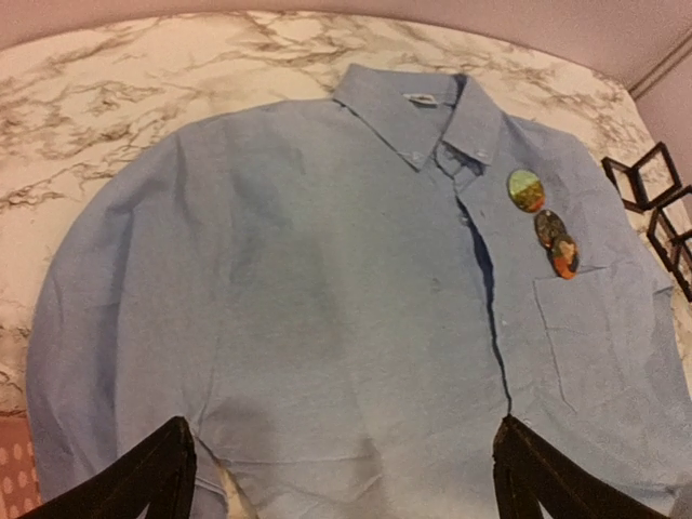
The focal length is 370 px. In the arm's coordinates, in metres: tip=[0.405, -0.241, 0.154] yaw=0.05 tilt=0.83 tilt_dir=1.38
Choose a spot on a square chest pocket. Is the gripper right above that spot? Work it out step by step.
Square chest pocket: at (582, 310)
Spot straight below the gripper: (291, 415)
Error right in the image ≈ 0.264 m
Error up in the image ≈ 0.072 m
Image right, in the arm's axes = (cos(yaw), sin(yaw)) = (cos(0.05), sin(0.05)) = (0.999, 0.050)
Image up, in the arm's axes = (-sin(yaw), cos(yaw)) = (-0.050, 0.999)
Move = error right × image right + error up × image up = 0.264 × (0.999, 0.050) + 0.072 × (-0.050, 0.999) = (0.260, 0.085) m
Target = tip + move = (0.405, -0.241) + (0.260, 0.085) = (0.665, -0.156) m
Distance to move = √(0.260² + 0.085²) = 0.274 m
Lined up (within 0.02 m)? 0.274 ≥ 0.02, so no
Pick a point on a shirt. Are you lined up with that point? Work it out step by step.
Shirt: at (318, 280)
Spot straight below the gripper: (291, 415)
Error right in the image ≈ 0.014 m
Error up in the image ≈ 0.085 m
Image right, in the arm's axes = (cos(yaw), sin(yaw)) = (cos(0.05), sin(0.05)) = (0.999, 0.050)
Image up, in the arm's axes = (-sin(yaw), cos(yaw)) = (-0.050, 0.999)
Move = error right × image right + error up × image up = 0.014 × (0.999, 0.050) + 0.085 × (-0.050, 0.999) = (0.010, 0.086) m
Target = tip + move = (0.405, -0.241) + (0.010, 0.086) = (0.415, -0.155) m
Distance to move = √(0.010² + 0.086²) = 0.087 m
Lined up (within 0.02 m)? 0.087 ≥ 0.02, so no
